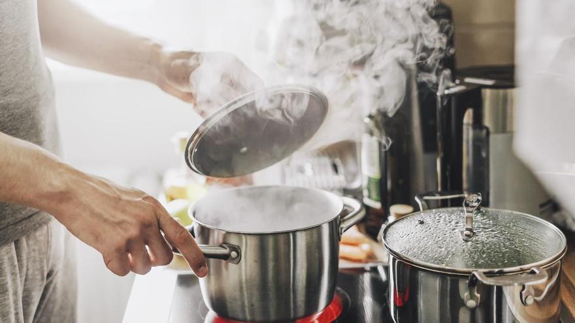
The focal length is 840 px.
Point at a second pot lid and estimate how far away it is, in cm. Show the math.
Position in the image: (478, 250)
Edges: (383, 237), (566, 244)
Size in the image = sqrt((566 - 383)^2 + (244 - 237)^2) = 183 px
True size ≈ 25.0 cm
Depth = focal length * true size / size in the image = 840 * 25.0 / 183 = 114.8 cm
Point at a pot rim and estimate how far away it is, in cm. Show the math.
Position in the image: (482, 270)
Edges: (388, 250), (566, 250)
Size in the image = 566 - 388 = 178 px
True size ≈ 22.6 cm
Depth = focal length * true size / size in the image = 840 * 22.6 / 178 = 106.7 cm
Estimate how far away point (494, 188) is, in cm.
150.4
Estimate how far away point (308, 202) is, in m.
1.38
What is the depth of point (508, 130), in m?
1.48
